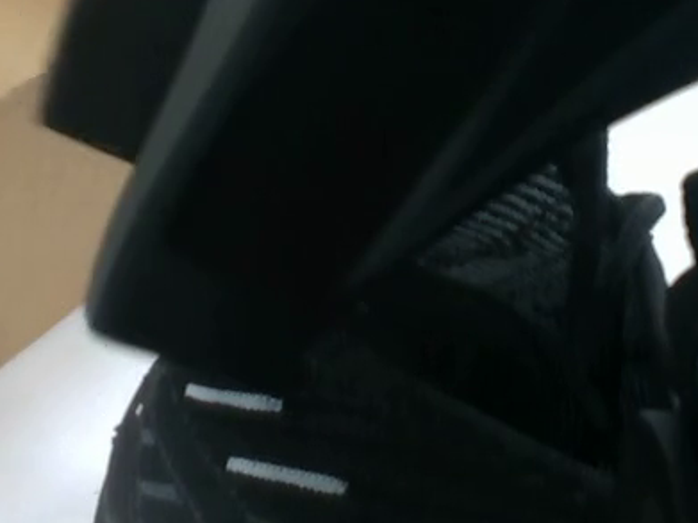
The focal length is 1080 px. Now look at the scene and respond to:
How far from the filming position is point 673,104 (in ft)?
1.841

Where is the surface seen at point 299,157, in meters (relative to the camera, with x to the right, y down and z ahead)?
(-0.004, -0.009, 0.090)

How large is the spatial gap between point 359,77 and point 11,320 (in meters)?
0.313

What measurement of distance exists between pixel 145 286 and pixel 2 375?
1.045 feet

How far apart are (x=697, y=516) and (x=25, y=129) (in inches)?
10.26

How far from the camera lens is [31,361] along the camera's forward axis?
39.8 centimetres

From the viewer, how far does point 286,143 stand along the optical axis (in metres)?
0.090

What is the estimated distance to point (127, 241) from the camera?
9.4 centimetres

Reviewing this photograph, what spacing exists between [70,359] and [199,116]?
33.0cm

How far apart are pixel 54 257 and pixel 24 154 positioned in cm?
6.3

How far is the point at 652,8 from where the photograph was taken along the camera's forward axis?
8.5 cm

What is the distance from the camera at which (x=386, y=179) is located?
94mm

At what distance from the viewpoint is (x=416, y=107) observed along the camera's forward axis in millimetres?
89

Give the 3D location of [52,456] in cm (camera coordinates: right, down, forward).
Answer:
(-10.3, 6.8, 37.5)

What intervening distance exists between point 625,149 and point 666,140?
0.082ft

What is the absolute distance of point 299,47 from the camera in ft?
0.280

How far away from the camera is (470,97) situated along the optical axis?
90 mm

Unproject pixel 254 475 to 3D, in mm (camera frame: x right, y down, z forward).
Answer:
(-13, 30, 150)
